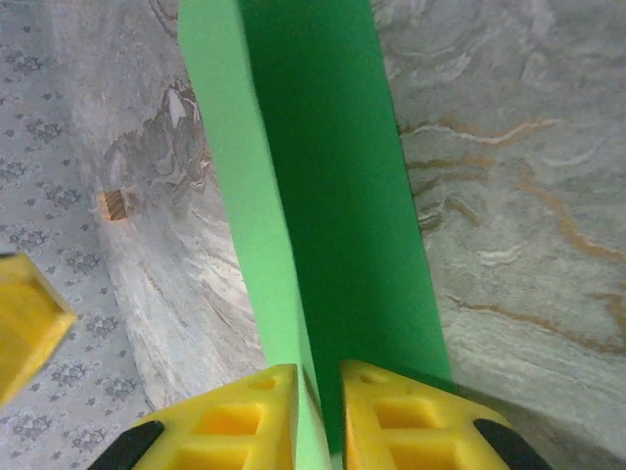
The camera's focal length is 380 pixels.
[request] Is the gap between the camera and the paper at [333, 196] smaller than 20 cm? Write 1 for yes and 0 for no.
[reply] 1
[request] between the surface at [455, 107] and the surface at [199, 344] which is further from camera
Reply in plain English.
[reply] the surface at [199, 344]
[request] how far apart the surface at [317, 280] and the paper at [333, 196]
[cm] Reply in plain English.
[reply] approx 2.0 cm
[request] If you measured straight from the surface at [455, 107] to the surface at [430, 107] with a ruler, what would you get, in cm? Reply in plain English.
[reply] 0.6 cm
